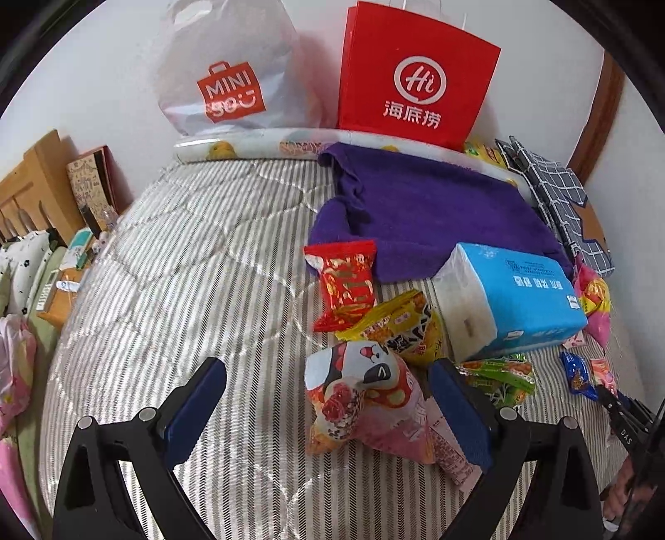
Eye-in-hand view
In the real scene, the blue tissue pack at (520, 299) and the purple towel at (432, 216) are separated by 0.170 metres, point to point.
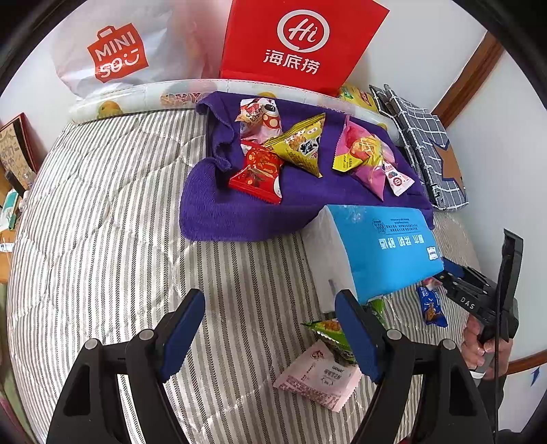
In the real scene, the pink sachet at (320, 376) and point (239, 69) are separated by 0.424 metres, point to point.
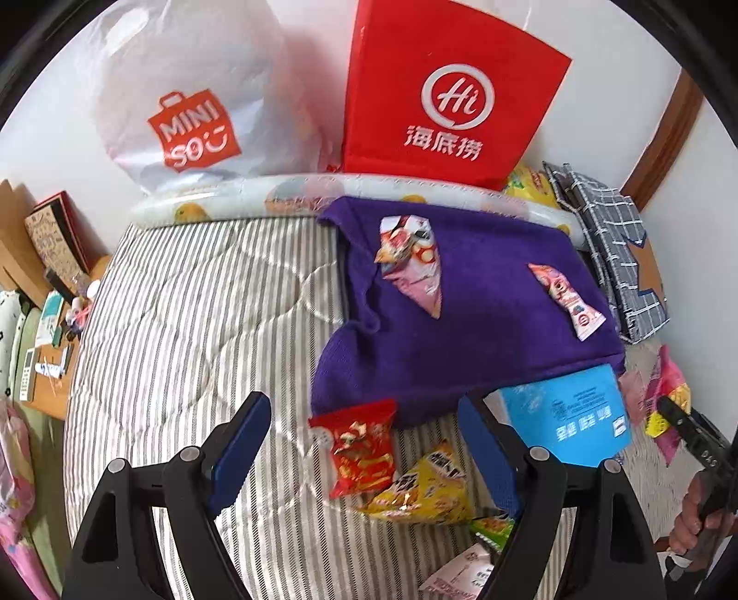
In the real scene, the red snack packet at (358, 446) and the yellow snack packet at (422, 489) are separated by 0.047 metres, point to point.
